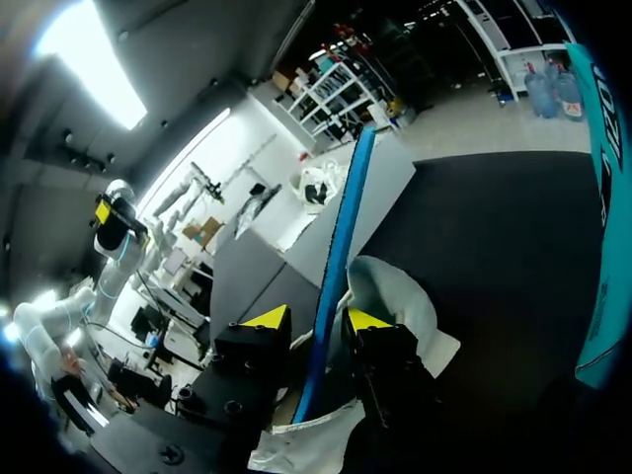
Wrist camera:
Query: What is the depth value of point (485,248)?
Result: The depth is 0.17 metres.
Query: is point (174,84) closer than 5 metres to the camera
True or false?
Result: true
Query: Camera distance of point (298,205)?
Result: It's roughly 0.65 metres from the lens.
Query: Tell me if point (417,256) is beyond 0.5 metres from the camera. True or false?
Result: false
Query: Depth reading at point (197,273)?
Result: The depth is 3.88 metres.
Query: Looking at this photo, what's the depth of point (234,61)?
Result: The depth is 3.29 metres.
